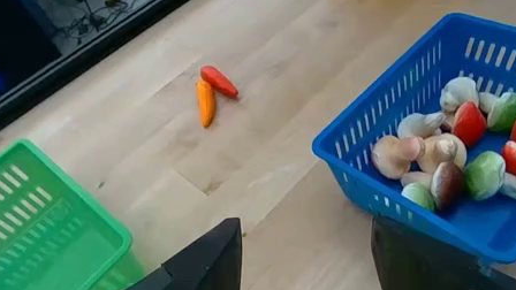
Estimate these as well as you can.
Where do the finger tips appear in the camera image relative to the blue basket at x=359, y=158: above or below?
In the camera image, the finger tips are below the blue basket at x=359, y=158.
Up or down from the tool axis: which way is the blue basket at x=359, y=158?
In the gripper frame, the vertical direction toward the blue basket at x=359, y=158 is down.
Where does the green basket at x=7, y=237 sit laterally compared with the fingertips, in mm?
Roughly 212 millimetres to the left for the green basket at x=7, y=237.
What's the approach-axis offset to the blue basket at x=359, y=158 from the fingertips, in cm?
The blue basket at x=359, y=158: 13.8 centimetres.
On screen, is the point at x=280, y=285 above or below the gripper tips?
The point at x=280, y=285 appears below the gripper tips in the photo.
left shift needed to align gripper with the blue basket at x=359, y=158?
No.
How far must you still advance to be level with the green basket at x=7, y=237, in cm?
Approximately 15.3 centimetres.
